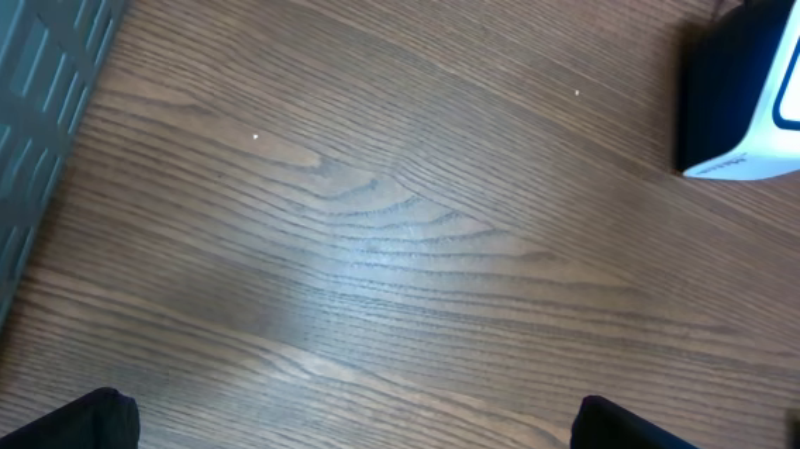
Q: which way in the cam pic up or down so the jaws face the grey basket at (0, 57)
(a) up
(b) down
A: a
Q: I need to line up with the grey basket. How far sideways?
(a) 10.4 cm to the right
(b) 10.4 cm to the left
A: b
Q: How far in front of the end effector tip, along its axis, is the grey basket?
(a) 7.7 cm
(b) 4.0 cm
A: a
